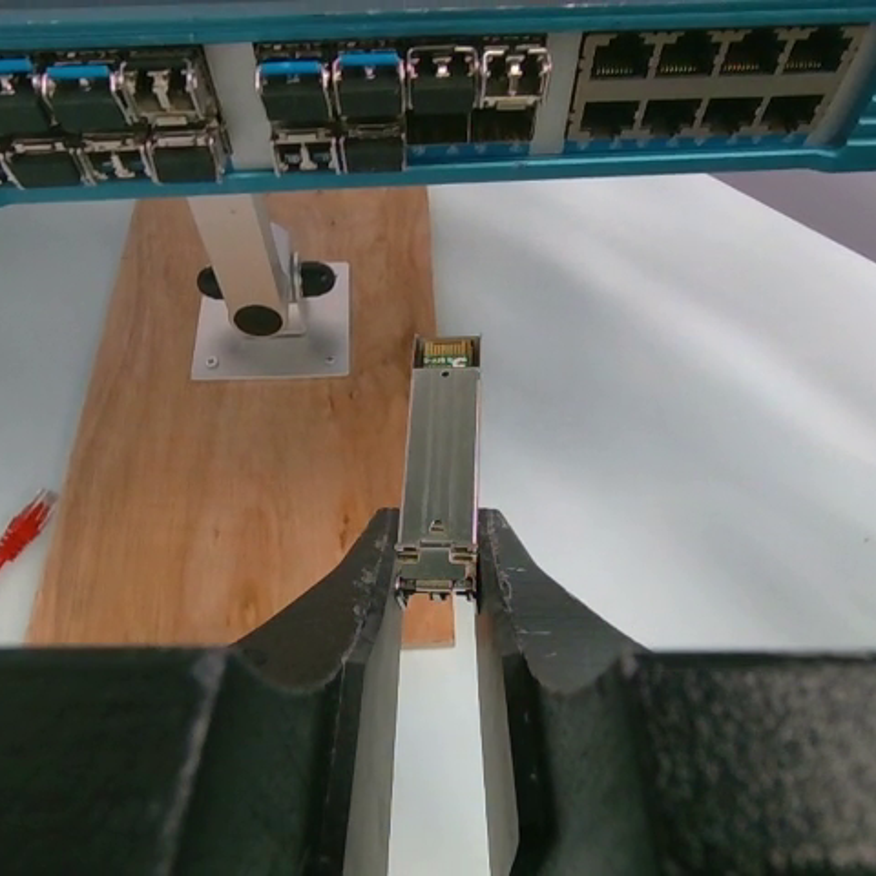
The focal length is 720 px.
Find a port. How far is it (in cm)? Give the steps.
Pixel: (690, 55)
Edge pixels: (661, 53), (716, 53)
Size in pixels = 716 − 661 = 55 px
True size ≈ 1.2 cm
Depth = focal length × true size ÷ size in pixels = 720 × 1.2 ÷ 55 = 15.7 cm
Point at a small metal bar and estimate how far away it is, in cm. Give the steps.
Pixel: (438, 500)
Edge pixels: (405, 468), (476, 469)
Size in pixels = √((476 − 405)² + (469 − 468)²) = 71 px
True size ≈ 1.3 cm
Depth = focal length × true size ÷ size in pixels = 720 × 1.3 ÷ 71 = 13.2 cm
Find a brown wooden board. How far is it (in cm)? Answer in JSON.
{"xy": [212, 500], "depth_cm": 40.6}
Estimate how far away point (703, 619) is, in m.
0.40
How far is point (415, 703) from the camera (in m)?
0.37
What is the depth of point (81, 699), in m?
0.03
